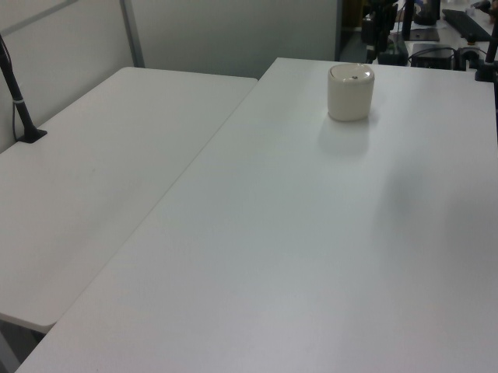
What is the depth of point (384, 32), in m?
1.104
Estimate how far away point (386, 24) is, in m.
1.086
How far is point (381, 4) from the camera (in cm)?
100.6
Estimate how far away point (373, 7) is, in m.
1.015
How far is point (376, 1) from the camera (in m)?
1.006
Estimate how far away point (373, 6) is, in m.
1.014
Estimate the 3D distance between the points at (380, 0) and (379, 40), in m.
0.132
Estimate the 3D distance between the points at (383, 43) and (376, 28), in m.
0.078
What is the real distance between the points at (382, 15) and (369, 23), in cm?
5.2
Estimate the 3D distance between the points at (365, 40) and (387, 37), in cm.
8.9
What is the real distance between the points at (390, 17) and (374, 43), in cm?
6.8
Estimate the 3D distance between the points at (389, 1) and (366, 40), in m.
0.093
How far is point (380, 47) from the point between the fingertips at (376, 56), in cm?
3.2
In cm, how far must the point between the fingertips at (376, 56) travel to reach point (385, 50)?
3.2
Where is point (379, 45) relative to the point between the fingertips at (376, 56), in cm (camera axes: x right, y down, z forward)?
1.1, -3.0, 1.4
